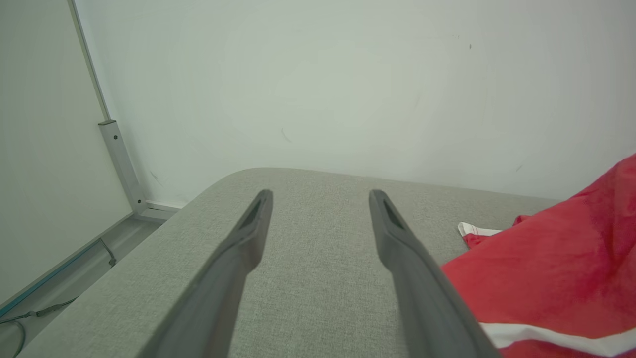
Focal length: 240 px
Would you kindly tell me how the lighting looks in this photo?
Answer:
Fairly even and soft, with a slight greenish tint.
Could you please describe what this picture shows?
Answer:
A gripper's two dark fingers reach over a grey, rounded-corner surface beside a pale wall, with a piece of fabric lying at one side.
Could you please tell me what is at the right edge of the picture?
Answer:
It is a piece of red fabric with white stripes.
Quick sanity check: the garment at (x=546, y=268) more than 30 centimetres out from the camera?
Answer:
nope
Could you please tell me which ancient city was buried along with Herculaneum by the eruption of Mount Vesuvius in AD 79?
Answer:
Pompeii was buried along with Herculaneum in that eruption.
